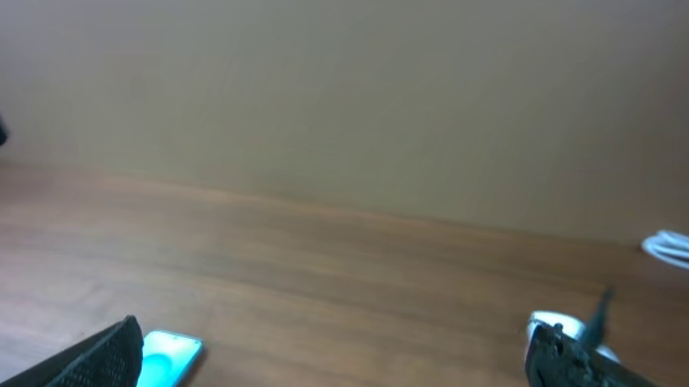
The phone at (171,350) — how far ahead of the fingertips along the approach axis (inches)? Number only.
9.4
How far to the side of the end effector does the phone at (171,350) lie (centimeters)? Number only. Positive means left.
17.4
